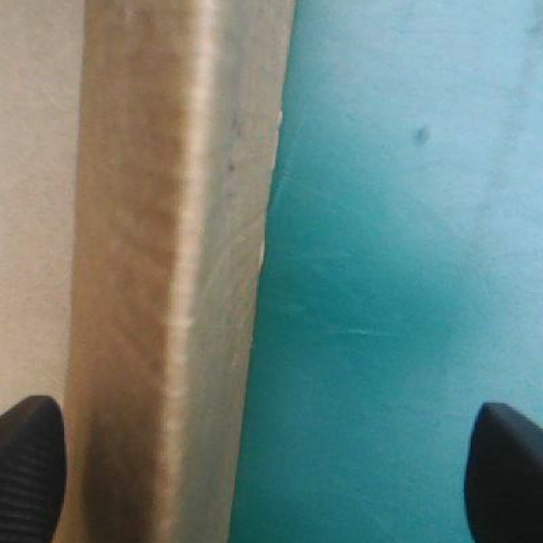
### Could you tell me how far to the left or right the teal-green cover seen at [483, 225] is from the fingers in m?
right: 0.056 metres

### The teal-green cover: how far in front of the fingers, along the direction the hand points in m?
approx. 0.064 metres

### Please tell me how far I should go up or down in the gripper frame to center on the teal-green cover. In m, please.
up: 0.022 metres

